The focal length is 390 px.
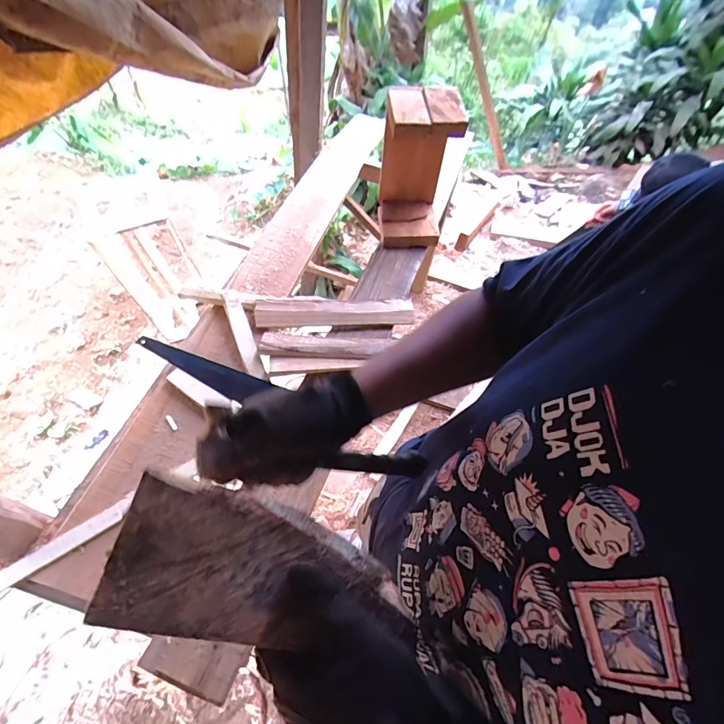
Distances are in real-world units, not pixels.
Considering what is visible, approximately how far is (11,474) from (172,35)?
2.082 metres

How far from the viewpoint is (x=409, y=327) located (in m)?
1.055

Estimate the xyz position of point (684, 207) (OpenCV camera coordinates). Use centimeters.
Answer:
(18.6, -8.9, 22.7)

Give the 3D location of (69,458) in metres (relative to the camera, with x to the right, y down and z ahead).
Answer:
(-1.498, 0.493, 2.015)

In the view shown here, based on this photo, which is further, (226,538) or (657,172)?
(657,172)

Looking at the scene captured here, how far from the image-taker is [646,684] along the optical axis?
0.177 m

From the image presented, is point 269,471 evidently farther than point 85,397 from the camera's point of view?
No

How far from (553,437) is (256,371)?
802mm

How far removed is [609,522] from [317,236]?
1225 millimetres

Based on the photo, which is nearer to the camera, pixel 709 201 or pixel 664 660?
pixel 664 660

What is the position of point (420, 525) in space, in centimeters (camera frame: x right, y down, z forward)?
(5.4, 15.2, 36.6)

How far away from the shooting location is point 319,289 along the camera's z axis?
7.042ft

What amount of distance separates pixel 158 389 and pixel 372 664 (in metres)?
0.815

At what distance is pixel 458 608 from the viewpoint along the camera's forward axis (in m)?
0.289

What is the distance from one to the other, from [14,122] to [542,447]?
3.921 ft

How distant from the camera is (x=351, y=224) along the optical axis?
2.285 meters

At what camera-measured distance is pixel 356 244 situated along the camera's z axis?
233.8 cm

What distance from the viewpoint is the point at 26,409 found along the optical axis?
2084mm

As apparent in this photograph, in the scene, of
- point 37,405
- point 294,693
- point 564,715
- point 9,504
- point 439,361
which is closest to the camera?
point 564,715

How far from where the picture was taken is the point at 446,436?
0.402 metres

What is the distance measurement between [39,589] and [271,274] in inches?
33.84

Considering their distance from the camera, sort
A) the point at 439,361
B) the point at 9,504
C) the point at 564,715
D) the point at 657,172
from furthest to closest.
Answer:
the point at 657,172 → the point at 9,504 → the point at 439,361 → the point at 564,715

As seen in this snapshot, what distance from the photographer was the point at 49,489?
74.73 inches
